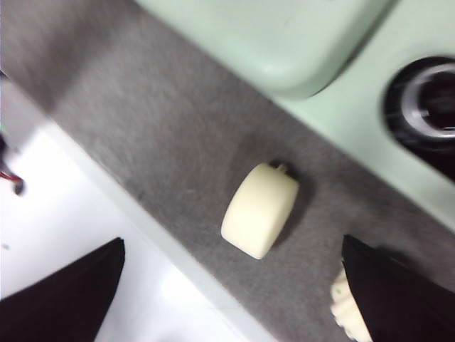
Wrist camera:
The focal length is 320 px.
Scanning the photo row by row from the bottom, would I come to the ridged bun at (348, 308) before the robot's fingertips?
Yes.
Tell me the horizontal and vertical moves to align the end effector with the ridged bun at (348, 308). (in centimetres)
Right by 7.5 cm / down by 9.0 cm.
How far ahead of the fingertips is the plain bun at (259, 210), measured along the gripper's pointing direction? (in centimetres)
8.5 cm.
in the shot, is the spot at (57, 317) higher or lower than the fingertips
Lower.
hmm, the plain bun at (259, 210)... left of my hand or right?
Right.
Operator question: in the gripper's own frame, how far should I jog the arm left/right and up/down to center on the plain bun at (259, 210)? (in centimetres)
Right by 1.7 cm / down by 3.0 cm.
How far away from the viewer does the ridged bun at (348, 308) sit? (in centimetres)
21.2 cm.
